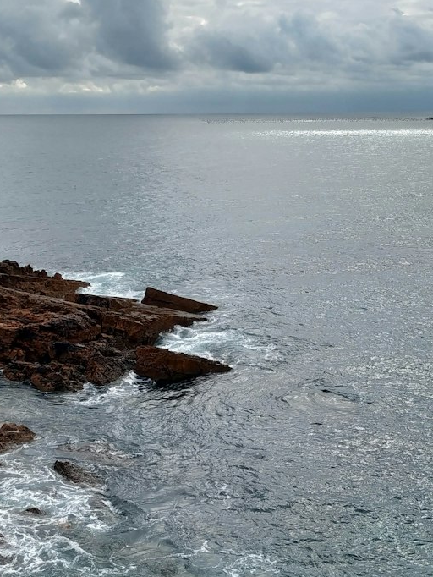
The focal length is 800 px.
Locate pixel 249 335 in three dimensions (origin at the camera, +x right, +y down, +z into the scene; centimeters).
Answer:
(209, 302, 5072)

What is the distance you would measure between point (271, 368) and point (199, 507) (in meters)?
15.5

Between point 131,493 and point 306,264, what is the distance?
45584 mm

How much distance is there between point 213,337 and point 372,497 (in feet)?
68.0

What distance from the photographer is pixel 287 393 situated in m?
40.9

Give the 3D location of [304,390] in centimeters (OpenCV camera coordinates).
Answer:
(448, 527, 4121)

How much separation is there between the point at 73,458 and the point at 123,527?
6.26m

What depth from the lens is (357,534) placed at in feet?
92.0

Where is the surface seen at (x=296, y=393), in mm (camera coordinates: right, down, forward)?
(4046, 5393, 40782)

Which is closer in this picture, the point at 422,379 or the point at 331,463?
the point at 331,463

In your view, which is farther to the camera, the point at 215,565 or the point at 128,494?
the point at 128,494

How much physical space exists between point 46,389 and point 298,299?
24.3 m

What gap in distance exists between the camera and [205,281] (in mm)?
65733

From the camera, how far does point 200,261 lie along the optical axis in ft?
244

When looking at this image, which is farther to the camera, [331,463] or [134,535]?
[331,463]

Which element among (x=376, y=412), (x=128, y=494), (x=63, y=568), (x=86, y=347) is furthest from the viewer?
(x=86, y=347)

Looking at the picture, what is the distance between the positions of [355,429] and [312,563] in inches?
444

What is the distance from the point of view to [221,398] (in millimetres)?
40577

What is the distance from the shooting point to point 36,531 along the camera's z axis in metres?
27.2

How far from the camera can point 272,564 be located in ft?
85.6

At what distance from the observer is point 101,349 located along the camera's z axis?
45.7m

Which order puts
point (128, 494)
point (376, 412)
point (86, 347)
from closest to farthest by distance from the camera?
1. point (128, 494)
2. point (376, 412)
3. point (86, 347)

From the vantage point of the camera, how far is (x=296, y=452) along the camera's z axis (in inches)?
1359
